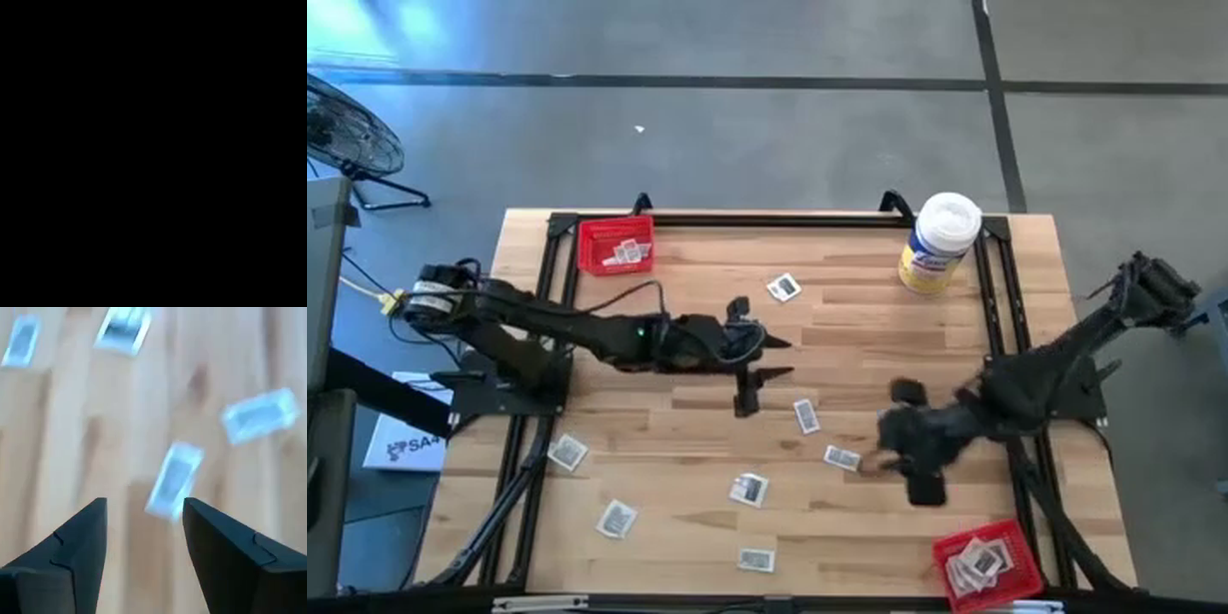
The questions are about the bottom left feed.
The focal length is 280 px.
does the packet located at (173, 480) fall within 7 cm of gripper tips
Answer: No.
